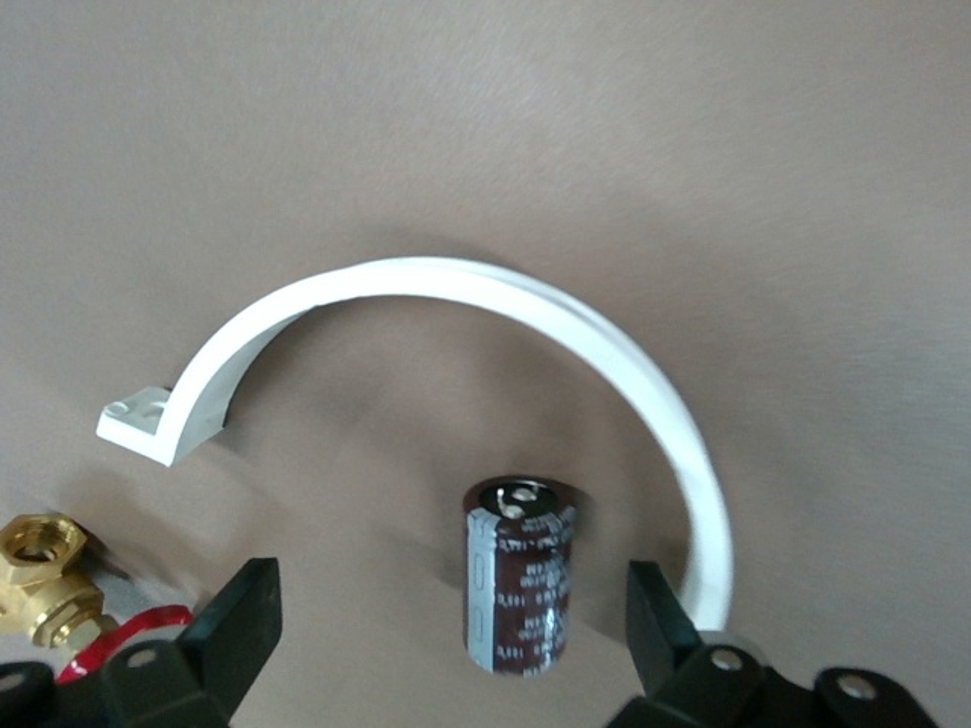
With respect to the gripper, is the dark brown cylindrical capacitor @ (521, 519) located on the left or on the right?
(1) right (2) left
1
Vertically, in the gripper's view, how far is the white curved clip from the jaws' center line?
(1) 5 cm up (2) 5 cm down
1
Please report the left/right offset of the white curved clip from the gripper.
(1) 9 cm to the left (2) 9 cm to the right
1
